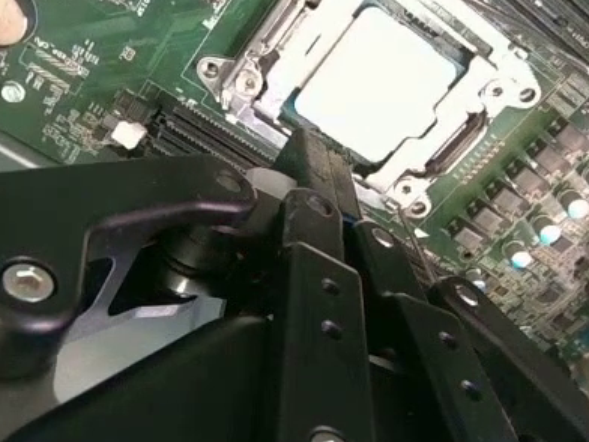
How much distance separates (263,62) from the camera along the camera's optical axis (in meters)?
0.198

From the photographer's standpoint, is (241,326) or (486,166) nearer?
(241,326)

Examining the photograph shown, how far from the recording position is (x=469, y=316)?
4.59 inches

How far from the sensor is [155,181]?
0.338 feet

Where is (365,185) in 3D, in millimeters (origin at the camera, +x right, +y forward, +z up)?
(27, 224, 13)

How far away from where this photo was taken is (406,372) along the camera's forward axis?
9.5 centimetres

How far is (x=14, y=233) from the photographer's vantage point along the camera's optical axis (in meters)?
0.077

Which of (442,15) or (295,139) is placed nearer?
(295,139)

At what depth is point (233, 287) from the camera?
11.8 cm

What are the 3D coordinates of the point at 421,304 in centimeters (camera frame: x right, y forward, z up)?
(2.2, 10.6, -1.5)

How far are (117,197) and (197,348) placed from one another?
29mm

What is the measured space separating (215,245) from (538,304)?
19.6 centimetres

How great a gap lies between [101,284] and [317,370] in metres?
0.040

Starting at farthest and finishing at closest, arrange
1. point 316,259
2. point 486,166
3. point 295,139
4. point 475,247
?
point 475,247 → point 486,166 → point 295,139 → point 316,259

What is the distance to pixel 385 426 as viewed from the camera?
0.276 ft

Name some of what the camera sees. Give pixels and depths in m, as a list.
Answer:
- cpu (382, 77): 0.197 m

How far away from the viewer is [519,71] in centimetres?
20.5

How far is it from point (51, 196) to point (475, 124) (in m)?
0.165
